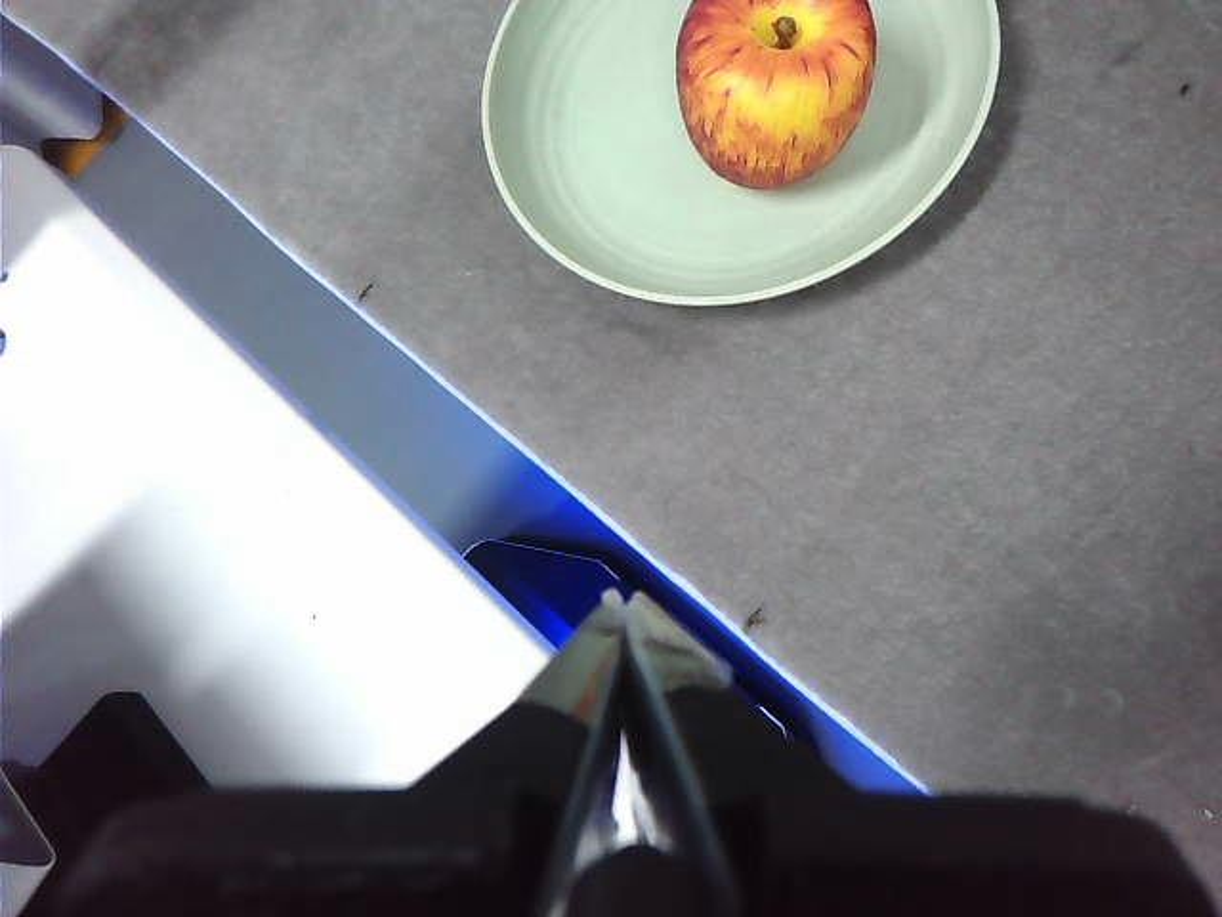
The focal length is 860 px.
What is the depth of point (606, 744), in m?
0.108
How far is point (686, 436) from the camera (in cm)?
33.2
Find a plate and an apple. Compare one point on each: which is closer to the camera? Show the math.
Plate: at (594, 172), depth ≈ 36.9 cm
Apple: at (778, 86), depth ≈ 28.4 cm
Comparison: 28.4 < 36.9
Closer: apple
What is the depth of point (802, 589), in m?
0.307
